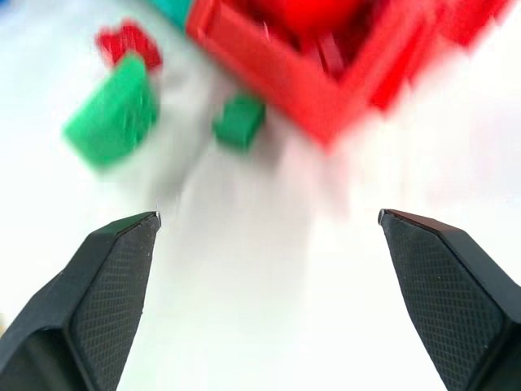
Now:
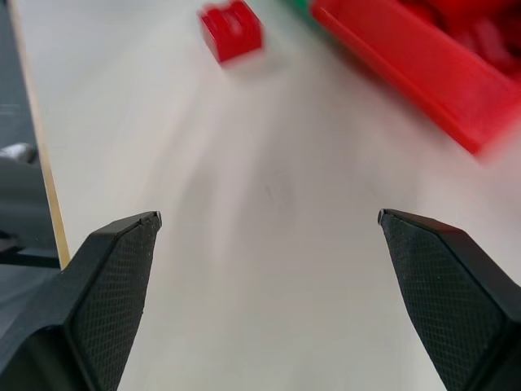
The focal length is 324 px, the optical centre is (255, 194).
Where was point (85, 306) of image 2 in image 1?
on the gripper
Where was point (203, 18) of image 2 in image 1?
[99, 41]
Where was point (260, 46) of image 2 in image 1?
[157, 62]
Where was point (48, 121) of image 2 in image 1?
out of view
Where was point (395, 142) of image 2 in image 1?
[282, 136]
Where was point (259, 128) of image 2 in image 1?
[164, 137]
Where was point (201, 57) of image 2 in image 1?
[102, 77]
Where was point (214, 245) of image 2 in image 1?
hidden
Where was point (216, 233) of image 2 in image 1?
hidden
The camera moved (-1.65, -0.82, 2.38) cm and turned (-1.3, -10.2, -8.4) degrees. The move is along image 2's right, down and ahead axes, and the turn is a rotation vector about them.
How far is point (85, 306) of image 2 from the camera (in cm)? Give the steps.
Same point in image 1: it moves with the camera, so can't triangulate
Depth by eye ≈ 5.8 cm
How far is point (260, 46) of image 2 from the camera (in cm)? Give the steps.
Same point in image 1: (157, 62)
Lens distortion: small
Without the rotation = (157, 62) rotated by (1.3, 10.2, 8.4) degrees = (237, 49)
Parallax in x = 237 - 260 = -23 px
Pixels from centre = 237 - 255 = -18 px
Depth = (focal length · move right - pixels from centre · move ahead) / parallax = (324 · (-1.65) - (-18) · 2.38) / (-23) = (-534.6 - (-42.84)) / (-23) = -491.76 / (-23) = 21.4 cm
